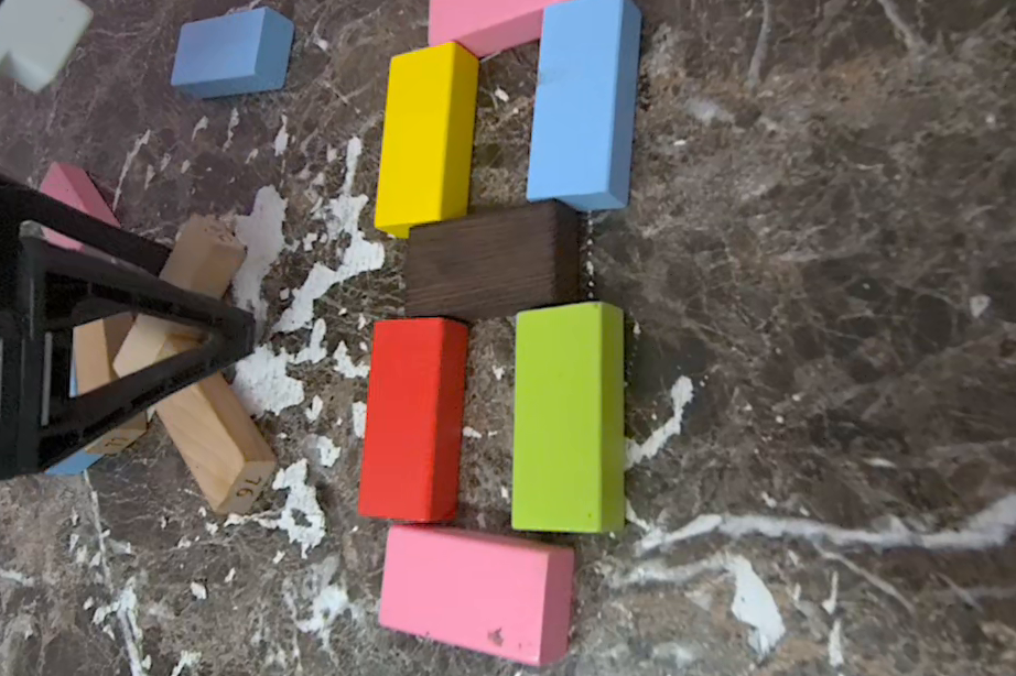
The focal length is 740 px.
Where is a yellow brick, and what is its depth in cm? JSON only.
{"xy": [427, 148], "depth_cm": 25.5}
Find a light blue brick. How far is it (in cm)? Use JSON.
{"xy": [587, 29], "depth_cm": 22.9}
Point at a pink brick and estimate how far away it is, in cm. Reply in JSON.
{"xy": [471, 588], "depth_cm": 21.7}
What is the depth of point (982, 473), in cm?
17.3
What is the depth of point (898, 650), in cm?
17.5
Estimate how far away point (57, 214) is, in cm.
29.2
